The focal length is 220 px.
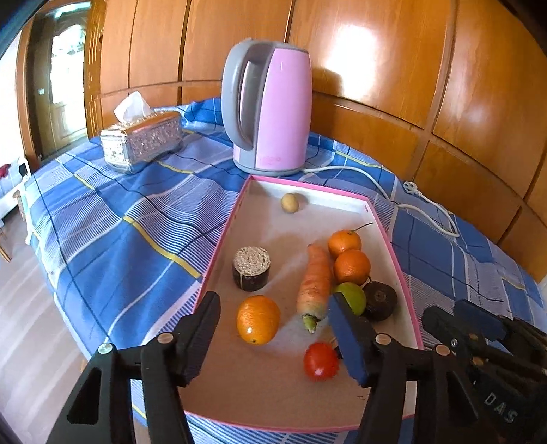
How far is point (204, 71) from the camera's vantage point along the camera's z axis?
0.532 m

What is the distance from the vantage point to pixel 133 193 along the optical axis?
29.3cm

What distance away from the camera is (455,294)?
221 mm

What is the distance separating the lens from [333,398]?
117mm

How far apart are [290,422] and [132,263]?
20.6 centimetres

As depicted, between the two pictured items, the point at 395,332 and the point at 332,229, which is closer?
the point at 395,332

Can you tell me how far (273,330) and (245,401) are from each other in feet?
0.193

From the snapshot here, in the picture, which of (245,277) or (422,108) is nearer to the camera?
(245,277)

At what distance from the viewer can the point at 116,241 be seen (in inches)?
8.32

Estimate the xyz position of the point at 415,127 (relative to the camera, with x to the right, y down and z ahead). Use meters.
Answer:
(0.332, -0.230, 0.396)

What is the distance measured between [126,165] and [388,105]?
22.68 inches

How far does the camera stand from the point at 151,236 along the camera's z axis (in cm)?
22.3

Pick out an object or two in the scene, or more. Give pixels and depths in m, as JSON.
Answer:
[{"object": "silver tissue box", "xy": [141, 141], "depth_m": 0.347}, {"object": "small yellowish fruit", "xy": [289, 202], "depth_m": 0.284}, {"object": "carrot", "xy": [315, 280], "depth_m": 0.181}, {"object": "pink kettle", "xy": [272, 109], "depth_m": 0.305}, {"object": "blue plaid cloth", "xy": [116, 218], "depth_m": 0.249}, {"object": "pink-rimmed tray", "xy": [381, 234], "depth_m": 0.247}]

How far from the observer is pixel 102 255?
19.3cm

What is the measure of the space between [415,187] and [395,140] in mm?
123

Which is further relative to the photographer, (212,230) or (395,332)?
(212,230)

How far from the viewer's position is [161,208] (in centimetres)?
27.4

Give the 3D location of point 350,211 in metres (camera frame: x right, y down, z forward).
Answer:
(0.116, -0.016, 0.314)
